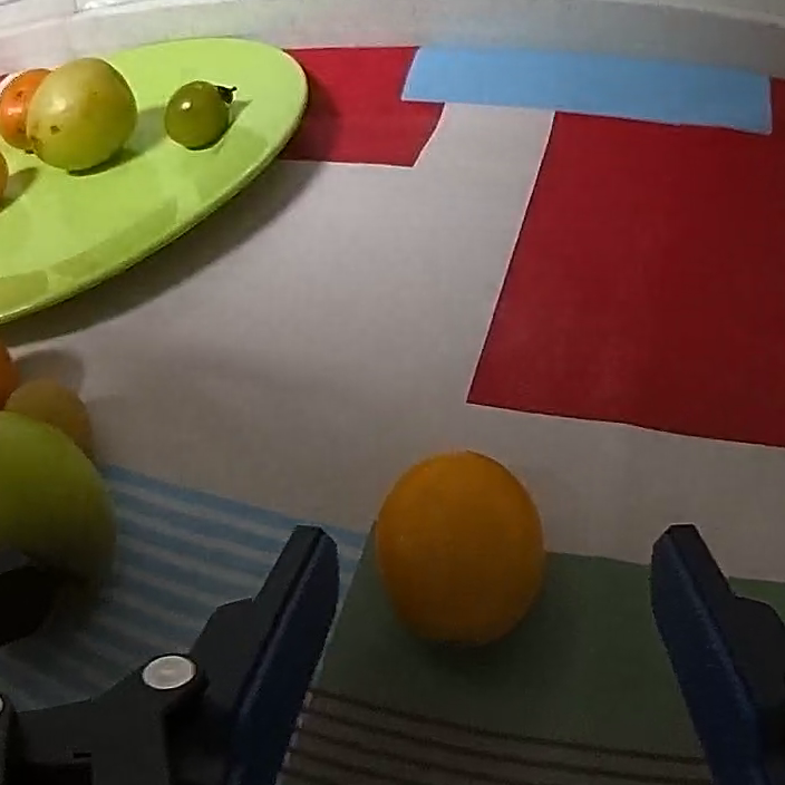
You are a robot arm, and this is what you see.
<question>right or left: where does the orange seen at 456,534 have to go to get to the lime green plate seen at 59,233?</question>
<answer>Left</answer>
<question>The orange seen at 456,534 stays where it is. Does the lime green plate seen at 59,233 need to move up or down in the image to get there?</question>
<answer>Down</answer>
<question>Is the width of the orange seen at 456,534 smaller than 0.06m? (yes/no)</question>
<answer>Yes</answer>
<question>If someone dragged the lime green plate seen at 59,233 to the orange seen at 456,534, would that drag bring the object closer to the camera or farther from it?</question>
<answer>Closer</answer>
